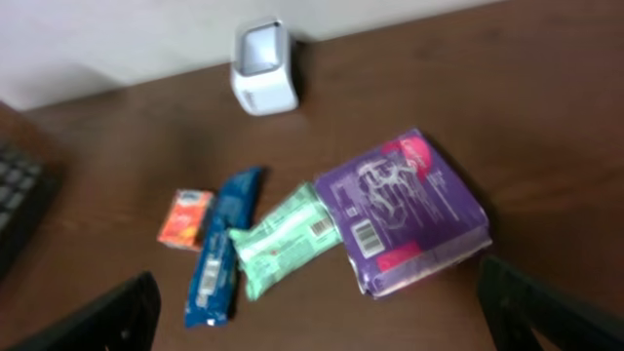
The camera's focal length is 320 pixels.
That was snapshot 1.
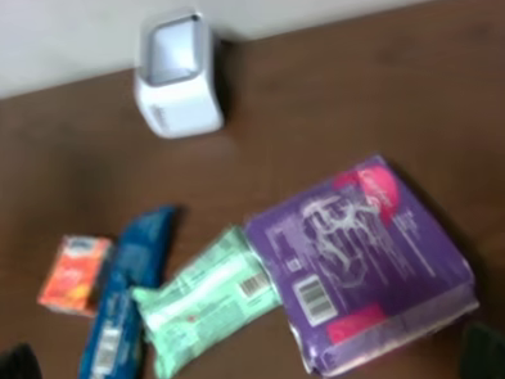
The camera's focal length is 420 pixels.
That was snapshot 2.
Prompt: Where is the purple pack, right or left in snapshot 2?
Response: Right

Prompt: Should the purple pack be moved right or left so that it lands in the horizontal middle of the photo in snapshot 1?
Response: Left

